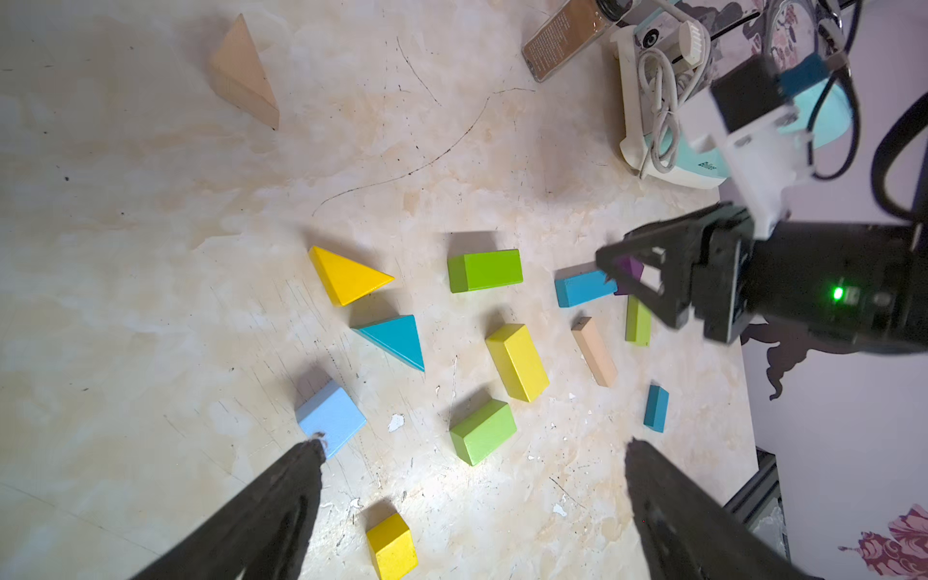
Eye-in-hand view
Operator: Relative to the light blue cube at 655,412, is a rightward gripper move in the camera view a move toward or away from it?
Robot: toward
Operator: Seen from the camera, which direction should I sweep my arm to get from the light blue cube at 655,412 over to the small yellow cube at 388,536: left or right?
Robot: left
Operator: Would the light blue cube at 655,412 need a longer hook than the small yellow cube at 388,536 to pull it in to the camera?
Robot: yes
Operator: With a depth crop keeping only points farther than some threshold, which of the light blue cube at 655,412 or the light-blue block at 394,335 could be kept while the other is removed?
Robot: the light blue cube
Operator: Would shifting the gripper to the right, as the camera sees it, shrink its sideways misalignment with the small yellow cube at 388,536?
Robot: no
Operator: In image coordinates where y increases downward, which object has the bigger y value: the light-blue block at 394,335 or the small yellow cube at 388,536?
Robot: the small yellow cube
